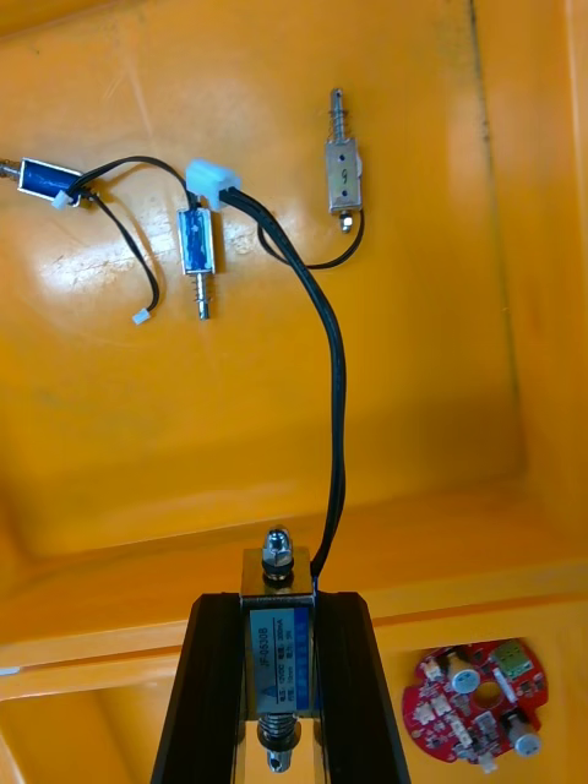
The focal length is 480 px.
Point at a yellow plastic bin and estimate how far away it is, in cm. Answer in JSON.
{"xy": [462, 316], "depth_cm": 24.1}
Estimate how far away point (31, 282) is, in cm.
25.0
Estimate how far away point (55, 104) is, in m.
0.23
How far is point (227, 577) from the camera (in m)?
0.24
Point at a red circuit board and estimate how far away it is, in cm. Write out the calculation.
Position in the image: (422, 708)
Edge pixels: (404, 713), (547, 693)
Size in the image = sqrt((547 - 404)^2 + (713 - 693)^2) = 144 px
Real size ≈ 9.0 cm
Depth = focal length * real size / size in the image = 480 * 9.0 / 144 = 30.0 cm
